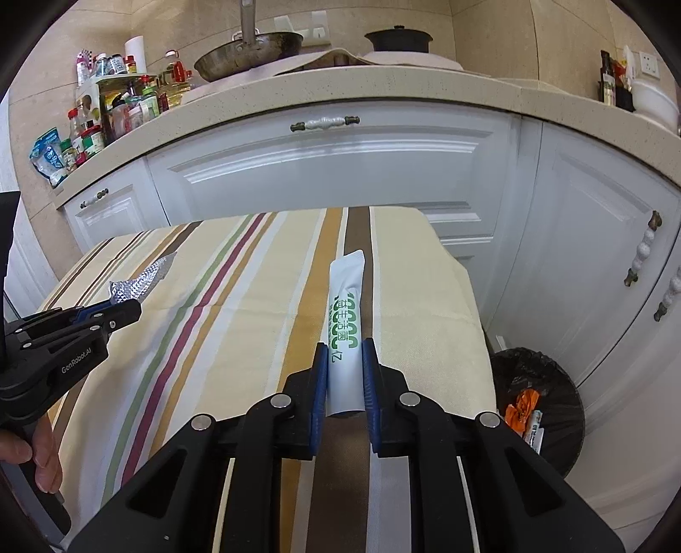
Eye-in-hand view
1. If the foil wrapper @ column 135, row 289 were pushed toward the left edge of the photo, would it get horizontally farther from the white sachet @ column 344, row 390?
Yes
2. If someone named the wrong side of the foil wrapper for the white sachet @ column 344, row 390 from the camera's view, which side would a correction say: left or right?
Right
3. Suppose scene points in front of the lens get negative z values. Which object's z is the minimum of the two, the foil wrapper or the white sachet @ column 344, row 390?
The foil wrapper
